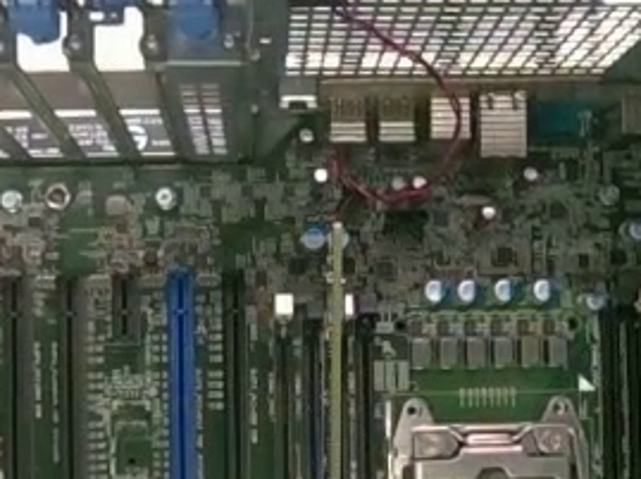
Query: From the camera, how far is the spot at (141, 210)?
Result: 35.9 cm, roughly.
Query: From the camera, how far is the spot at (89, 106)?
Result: 29.2 cm, roughly.
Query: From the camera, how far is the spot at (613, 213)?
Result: 37.1 cm, roughly.
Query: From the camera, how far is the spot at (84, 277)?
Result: 35.3 cm, roughly.
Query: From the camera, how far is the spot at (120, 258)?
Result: 35.5 cm, roughly.
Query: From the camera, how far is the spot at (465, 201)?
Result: 36.6 cm, roughly.
